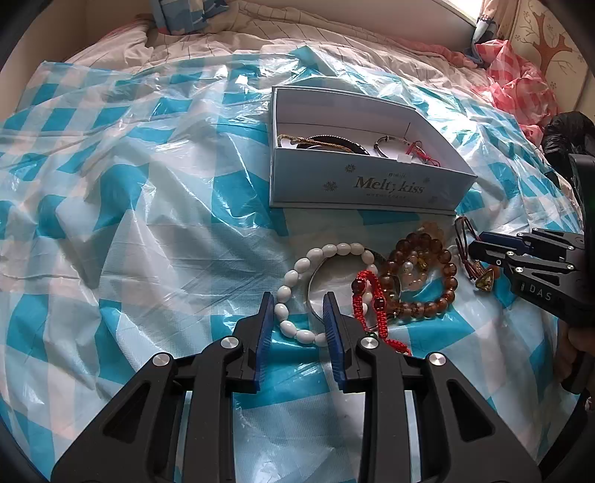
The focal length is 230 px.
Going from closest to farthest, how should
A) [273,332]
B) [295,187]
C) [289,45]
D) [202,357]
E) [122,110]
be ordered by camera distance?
1. [202,357]
2. [273,332]
3. [295,187]
4. [122,110]
5. [289,45]

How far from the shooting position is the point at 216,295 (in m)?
0.122

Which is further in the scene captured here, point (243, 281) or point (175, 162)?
point (175, 162)

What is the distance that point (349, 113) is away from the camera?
0.771ft

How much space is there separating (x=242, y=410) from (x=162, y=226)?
0.377ft

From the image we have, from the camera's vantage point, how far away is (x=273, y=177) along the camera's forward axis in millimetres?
149

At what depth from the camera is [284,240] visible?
151 millimetres

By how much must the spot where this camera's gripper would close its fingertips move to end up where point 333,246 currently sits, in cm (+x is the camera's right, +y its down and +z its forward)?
(2.4, -3.2, 1.3)

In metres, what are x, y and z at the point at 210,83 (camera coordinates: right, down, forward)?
(-0.146, -0.271, 0.303)

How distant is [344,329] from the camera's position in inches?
3.38

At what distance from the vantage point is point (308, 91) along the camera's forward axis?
0.696 feet

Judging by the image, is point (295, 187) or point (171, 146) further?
point (171, 146)

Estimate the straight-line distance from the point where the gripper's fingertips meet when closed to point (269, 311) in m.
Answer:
0.027

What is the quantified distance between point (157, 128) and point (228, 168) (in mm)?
140

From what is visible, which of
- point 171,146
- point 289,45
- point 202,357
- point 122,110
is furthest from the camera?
point 289,45

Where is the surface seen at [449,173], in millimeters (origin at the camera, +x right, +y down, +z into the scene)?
(122, -54, 147)

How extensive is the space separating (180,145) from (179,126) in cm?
5.2

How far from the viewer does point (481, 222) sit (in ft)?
0.599

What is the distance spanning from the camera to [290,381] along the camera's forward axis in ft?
0.339

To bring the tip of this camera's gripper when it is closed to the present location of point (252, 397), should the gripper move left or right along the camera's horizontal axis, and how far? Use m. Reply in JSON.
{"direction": "left", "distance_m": 0.022}

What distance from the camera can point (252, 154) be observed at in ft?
0.619

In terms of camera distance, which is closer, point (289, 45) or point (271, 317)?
point (271, 317)

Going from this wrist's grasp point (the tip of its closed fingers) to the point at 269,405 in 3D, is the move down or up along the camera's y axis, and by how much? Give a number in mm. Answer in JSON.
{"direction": "down", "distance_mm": 48}

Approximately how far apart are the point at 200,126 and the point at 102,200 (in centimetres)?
12.2

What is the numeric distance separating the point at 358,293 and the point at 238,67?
441 mm

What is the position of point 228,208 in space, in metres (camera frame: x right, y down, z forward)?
(-0.043, -0.021, 0.144)

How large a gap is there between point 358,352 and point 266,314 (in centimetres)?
4.6
